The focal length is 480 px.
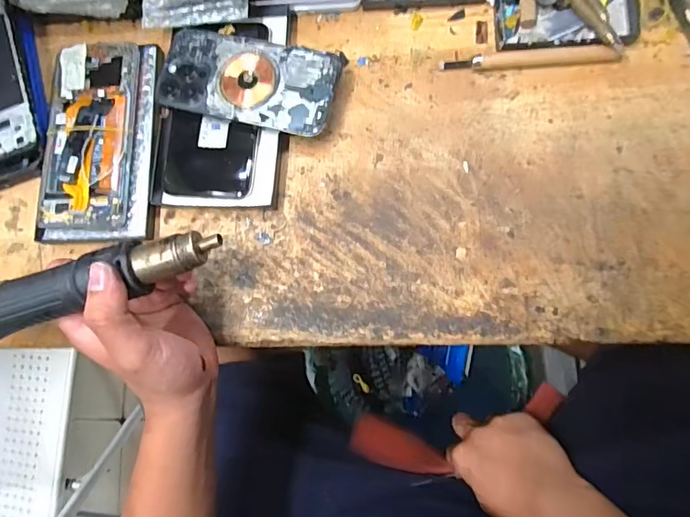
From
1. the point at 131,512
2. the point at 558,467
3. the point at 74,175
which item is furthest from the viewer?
the point at 558,467

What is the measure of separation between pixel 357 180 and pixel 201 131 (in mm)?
134

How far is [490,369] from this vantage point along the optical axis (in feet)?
2.789

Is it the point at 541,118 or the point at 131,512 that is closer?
the point at 131,512

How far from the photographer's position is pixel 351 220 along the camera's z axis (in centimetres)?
37.2

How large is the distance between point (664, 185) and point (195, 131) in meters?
0.351

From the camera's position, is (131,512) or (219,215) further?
(219,215)

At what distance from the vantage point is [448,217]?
36.8 cm

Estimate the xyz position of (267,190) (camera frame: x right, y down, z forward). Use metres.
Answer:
(-0.063, -0.055, 0.378)

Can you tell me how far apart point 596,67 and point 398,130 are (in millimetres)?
152

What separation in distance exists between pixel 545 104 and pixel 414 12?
0.128 meters

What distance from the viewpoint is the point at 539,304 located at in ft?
1.155

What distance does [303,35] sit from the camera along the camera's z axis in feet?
1.298

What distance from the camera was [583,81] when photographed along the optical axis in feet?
1.223

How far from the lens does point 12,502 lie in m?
0.645

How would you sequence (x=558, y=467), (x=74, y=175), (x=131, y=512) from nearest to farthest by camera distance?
(x=131, y=512) < (x=74, y=175) < (x=558, y=467)

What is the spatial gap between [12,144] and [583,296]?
1.507 feet

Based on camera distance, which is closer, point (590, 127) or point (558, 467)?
point (590, 127)

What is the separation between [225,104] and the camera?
1.209ft

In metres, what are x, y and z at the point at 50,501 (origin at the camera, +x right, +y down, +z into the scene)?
(-0.397, 0.327, 0.625)

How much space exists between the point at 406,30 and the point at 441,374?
0.671m

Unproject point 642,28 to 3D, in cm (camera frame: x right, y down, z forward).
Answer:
(22.1, -17.3, 37.3)

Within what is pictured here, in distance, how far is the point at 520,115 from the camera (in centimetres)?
37.4
